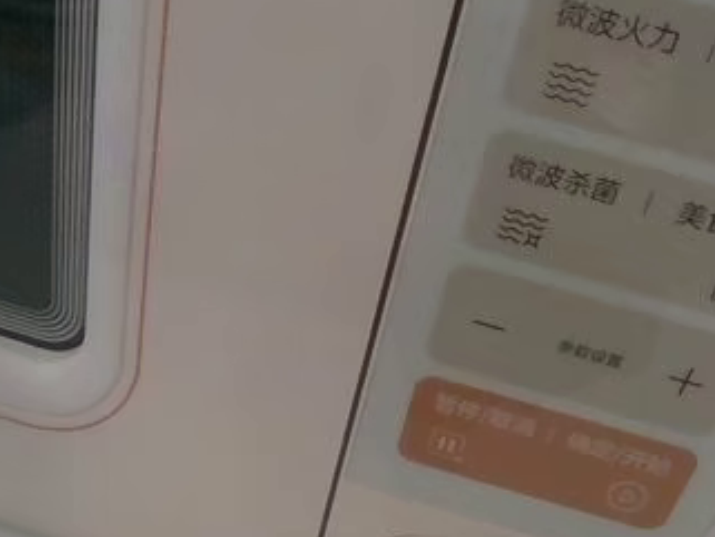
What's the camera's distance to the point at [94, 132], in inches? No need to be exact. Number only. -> 7
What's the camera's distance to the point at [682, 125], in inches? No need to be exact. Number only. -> 6
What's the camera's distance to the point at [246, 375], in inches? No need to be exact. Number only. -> 7
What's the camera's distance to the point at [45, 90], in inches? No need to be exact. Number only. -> 7
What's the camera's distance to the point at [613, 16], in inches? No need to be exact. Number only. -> 6
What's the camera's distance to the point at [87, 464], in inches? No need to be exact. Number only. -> 8
